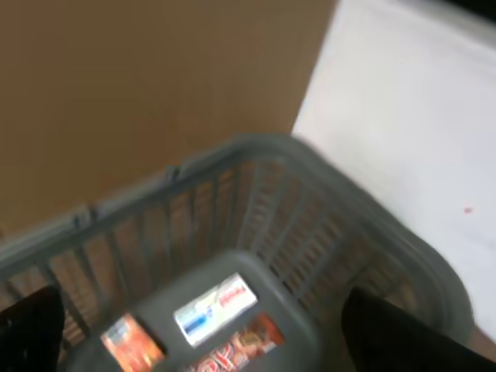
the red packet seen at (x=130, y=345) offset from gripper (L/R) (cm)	9.8 left
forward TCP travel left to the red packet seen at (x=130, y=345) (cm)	24.8
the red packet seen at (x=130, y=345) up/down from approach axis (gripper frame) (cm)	33.0 down
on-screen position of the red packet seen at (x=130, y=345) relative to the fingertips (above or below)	below
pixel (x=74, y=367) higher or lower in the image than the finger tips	lower
